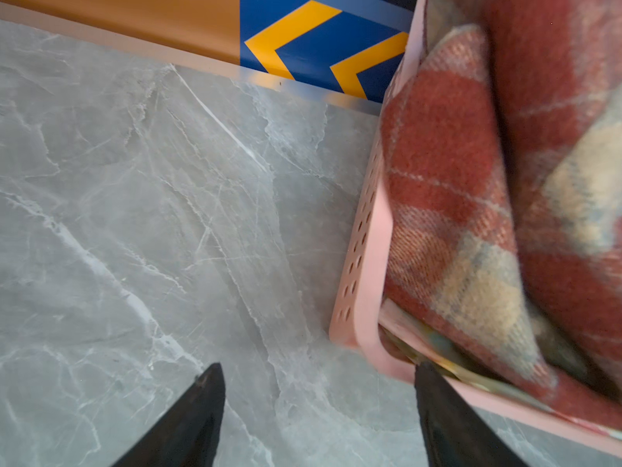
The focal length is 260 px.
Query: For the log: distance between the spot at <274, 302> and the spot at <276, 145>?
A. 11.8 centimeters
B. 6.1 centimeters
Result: A
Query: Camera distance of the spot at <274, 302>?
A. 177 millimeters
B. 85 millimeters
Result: A
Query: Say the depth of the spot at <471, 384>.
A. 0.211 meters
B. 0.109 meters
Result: B
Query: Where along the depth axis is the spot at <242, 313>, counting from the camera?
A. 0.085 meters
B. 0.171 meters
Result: B
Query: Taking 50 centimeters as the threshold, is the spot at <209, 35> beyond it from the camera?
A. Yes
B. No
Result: B
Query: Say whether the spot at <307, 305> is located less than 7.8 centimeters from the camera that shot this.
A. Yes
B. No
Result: B
